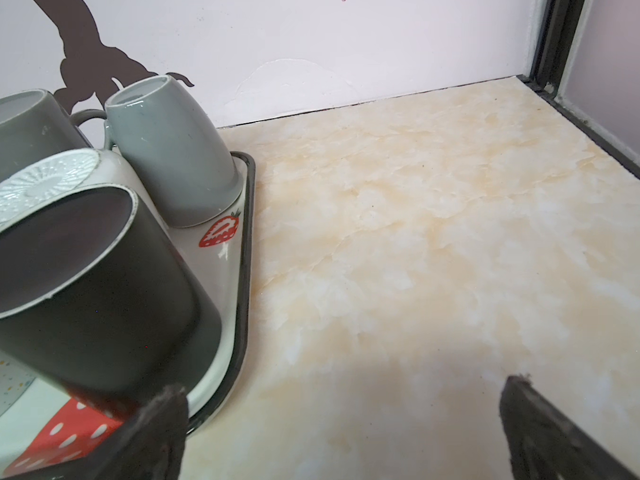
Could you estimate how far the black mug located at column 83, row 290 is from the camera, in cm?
Approximately 13.4 cm
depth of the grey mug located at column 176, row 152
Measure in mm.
Approximately 253 mm
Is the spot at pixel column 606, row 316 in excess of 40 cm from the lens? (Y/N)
N
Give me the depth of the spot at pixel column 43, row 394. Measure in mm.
Approximately 220 mm
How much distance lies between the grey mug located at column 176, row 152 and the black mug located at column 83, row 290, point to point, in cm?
Approximately 14.6 cm
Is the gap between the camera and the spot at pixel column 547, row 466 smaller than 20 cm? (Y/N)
Y
